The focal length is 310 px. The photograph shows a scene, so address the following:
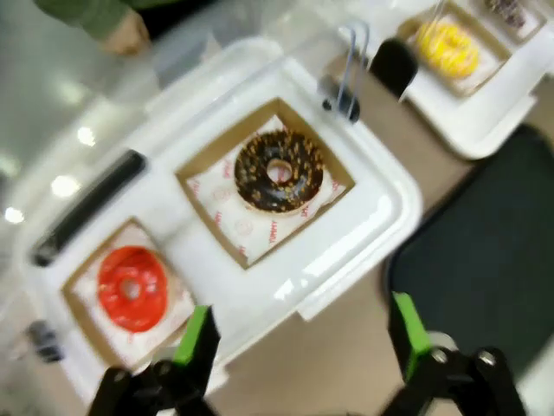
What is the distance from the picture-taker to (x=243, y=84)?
36.7 cm

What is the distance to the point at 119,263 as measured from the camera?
11.87 inches

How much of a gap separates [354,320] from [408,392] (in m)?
0.26

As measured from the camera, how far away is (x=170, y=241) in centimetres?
34.0

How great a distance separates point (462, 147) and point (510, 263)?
0.523 ft

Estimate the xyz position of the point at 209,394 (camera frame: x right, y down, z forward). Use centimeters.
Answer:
(-7.7, 20.8, 31.3)

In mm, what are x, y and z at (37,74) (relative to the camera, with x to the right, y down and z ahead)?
(-759, -439, 717)

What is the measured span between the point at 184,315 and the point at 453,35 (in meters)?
0.49

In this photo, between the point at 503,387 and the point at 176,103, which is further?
the point at 176,103

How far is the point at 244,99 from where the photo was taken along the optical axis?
0.36 m

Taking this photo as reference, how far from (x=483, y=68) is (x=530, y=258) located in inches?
10.67

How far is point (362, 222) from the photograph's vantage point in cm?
33.1

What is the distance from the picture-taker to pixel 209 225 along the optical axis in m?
0.32

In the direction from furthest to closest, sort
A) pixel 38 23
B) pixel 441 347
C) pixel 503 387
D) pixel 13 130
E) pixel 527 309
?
pixel 13 130, pixel 38 23, pixel 527 309, pixel 441 347, pixel 503 387

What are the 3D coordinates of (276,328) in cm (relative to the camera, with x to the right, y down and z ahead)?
(0.0, 12.4, 32.3)

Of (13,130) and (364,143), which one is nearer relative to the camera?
(364,143)

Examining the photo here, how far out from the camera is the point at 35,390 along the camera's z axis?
0.32 meters

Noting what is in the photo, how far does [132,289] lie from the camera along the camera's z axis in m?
0.31

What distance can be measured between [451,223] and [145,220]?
14.10 inches

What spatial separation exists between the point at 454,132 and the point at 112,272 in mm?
421

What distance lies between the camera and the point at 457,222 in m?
0.33

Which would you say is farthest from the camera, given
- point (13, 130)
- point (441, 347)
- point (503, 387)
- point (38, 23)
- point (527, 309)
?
point (13, 130)

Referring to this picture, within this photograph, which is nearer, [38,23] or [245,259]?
[245,259]
